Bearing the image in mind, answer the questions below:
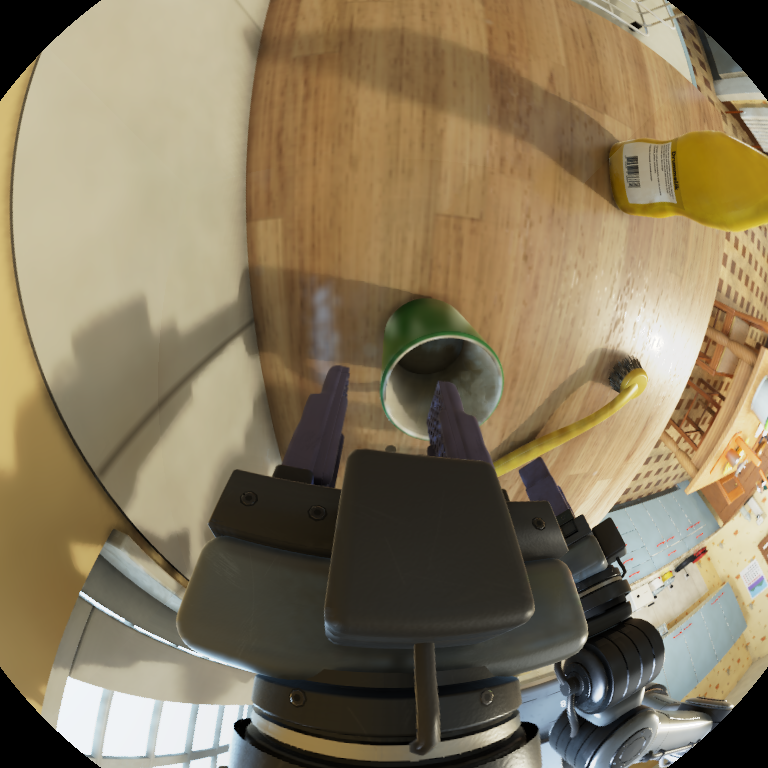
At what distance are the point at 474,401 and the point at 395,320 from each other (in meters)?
0.085

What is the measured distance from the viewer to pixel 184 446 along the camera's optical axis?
0.147m

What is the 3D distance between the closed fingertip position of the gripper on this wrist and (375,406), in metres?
0.140

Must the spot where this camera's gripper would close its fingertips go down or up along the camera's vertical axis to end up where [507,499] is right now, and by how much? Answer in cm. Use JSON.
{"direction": "down", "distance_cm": 3.2}

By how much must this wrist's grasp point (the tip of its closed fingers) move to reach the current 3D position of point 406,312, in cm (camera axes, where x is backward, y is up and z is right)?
(-5.5, 6.0, 1.4)

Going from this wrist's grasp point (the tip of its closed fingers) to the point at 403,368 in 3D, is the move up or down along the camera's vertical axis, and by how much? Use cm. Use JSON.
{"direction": "up", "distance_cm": 2.0}

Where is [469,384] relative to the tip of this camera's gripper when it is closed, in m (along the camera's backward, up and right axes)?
(-0.062, 0.006, 0.064)

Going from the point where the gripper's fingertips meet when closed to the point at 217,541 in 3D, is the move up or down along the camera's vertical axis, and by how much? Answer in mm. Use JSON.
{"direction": "down", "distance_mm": 29}

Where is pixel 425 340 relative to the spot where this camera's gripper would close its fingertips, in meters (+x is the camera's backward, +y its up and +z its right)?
(0.001, 0.030, 0.020)

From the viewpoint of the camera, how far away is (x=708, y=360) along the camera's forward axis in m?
0.973

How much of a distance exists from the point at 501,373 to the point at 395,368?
0.337ft

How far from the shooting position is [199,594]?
0.038 meters

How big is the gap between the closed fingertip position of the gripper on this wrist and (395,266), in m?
0.124

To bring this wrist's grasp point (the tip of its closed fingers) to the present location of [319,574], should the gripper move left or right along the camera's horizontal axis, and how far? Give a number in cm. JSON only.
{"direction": "left", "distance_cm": 1.7}

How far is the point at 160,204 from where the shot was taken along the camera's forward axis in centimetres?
9.9

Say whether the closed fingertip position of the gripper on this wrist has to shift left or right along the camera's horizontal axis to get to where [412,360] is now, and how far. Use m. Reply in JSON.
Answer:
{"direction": "right", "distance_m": 0.023}

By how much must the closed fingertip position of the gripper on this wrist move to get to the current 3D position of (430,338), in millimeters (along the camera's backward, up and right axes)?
(2, 31, 22)

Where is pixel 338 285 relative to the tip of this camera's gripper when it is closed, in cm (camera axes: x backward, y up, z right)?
(-7.6, 9.0, -4.2)

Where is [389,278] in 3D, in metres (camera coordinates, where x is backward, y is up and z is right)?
(-0.231, 0.089, 0.005)

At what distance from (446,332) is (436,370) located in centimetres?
11.3
